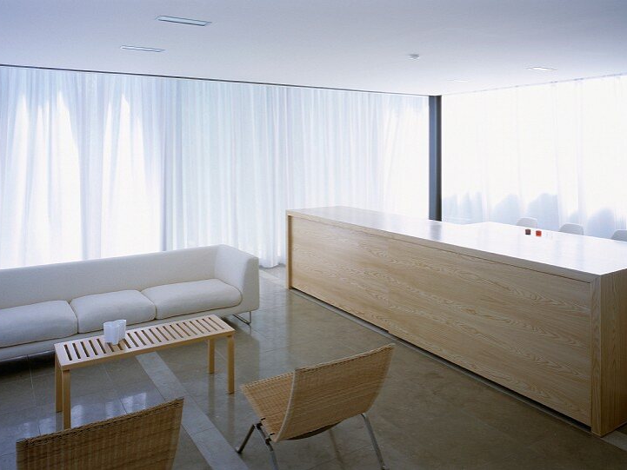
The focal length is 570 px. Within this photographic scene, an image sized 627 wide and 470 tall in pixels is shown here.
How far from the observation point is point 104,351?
3565 mm

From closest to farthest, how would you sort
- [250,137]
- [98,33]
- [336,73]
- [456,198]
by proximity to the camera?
[98,33]
[336,73]
[250,137]
[456,198]

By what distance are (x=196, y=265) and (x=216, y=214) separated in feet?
6.33

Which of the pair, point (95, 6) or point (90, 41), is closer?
point (95, 6)

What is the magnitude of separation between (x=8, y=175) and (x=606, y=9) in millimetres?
5610

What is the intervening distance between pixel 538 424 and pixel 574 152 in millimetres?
4776

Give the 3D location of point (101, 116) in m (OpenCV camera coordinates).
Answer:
(-2.44, -1.36, 6.48)

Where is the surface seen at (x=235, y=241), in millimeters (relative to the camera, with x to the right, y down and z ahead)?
(-1051, 94, 7612)

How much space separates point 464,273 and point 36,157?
4677 mm

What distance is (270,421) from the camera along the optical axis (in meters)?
2.72

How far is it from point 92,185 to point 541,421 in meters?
5.21

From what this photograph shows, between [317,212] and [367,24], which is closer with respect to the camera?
[367,24]

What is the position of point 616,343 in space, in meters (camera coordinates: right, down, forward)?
(1.72, 0.62, 3.28)

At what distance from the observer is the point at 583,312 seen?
3257 millimetres

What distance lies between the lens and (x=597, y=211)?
6969mm

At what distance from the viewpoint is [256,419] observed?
3.48 meters

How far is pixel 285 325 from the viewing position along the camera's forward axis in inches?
208

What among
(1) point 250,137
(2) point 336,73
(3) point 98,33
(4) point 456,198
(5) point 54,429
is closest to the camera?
(5) point 54,429

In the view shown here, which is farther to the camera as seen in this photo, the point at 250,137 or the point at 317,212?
the point at 250,137

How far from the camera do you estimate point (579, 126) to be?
7.10 metres

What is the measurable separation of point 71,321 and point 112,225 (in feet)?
8.14

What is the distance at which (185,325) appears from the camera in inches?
163

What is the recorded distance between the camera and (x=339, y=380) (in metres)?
2.60
